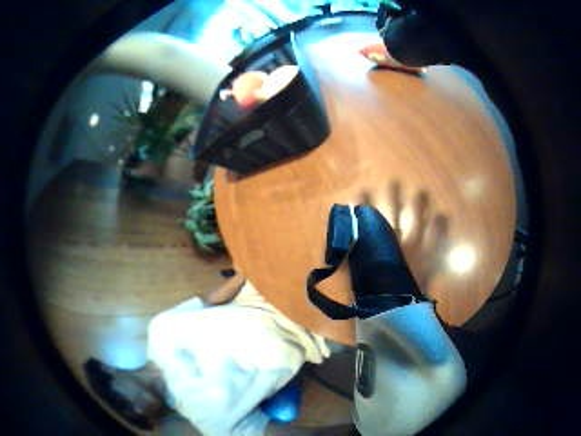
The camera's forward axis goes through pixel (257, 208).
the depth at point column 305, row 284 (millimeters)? 202 mm.
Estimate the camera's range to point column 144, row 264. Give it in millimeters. 666 mm.
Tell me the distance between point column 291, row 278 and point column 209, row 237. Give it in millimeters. 841 mm.
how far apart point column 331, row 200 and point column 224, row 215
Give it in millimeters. 286 mm.
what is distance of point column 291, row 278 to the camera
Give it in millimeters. 221 mm.
